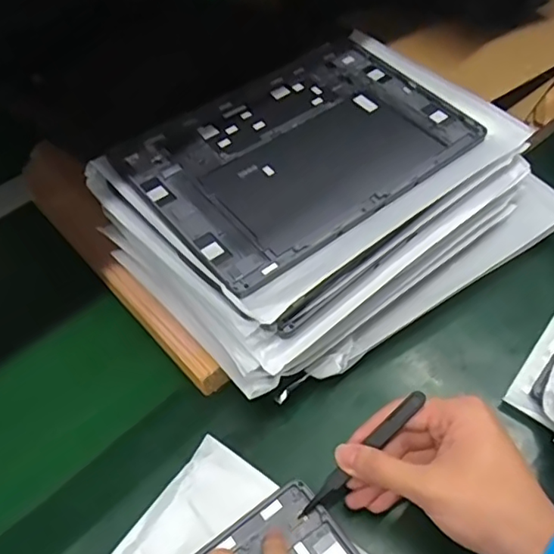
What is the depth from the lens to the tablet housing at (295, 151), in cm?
44.5
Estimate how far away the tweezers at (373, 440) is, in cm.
35.8
